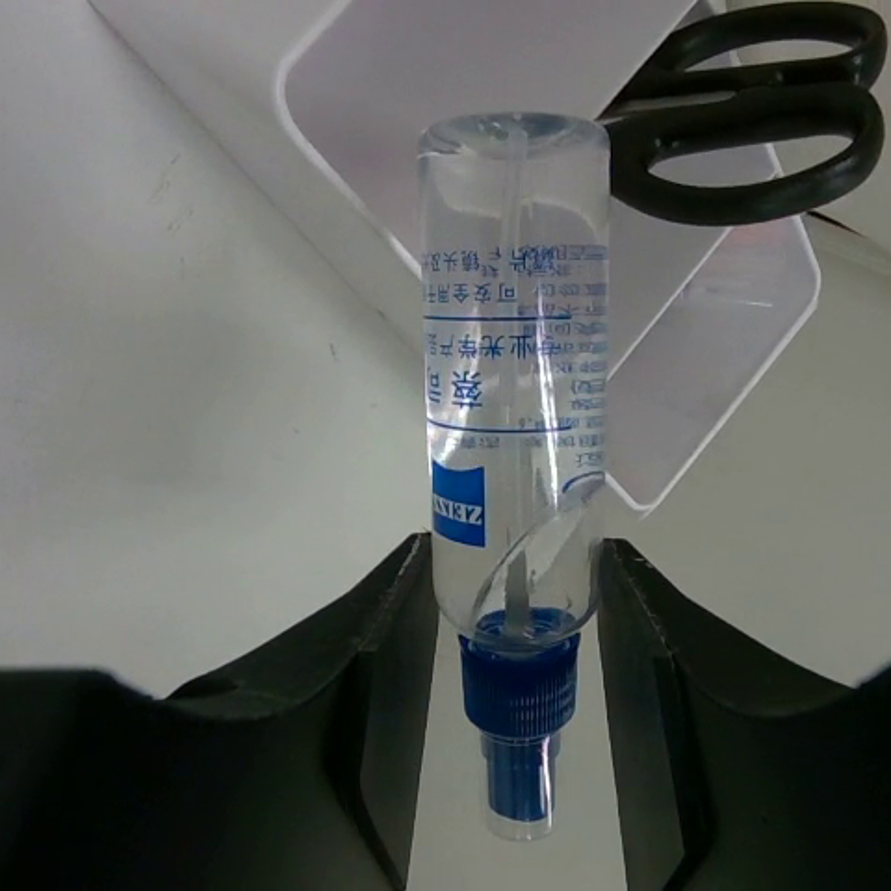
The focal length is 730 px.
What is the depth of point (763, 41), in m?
0.166
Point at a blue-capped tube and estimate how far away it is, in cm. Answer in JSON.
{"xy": [515, 184], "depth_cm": 10.9}
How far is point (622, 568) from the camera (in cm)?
11.5
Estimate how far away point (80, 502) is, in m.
0.234
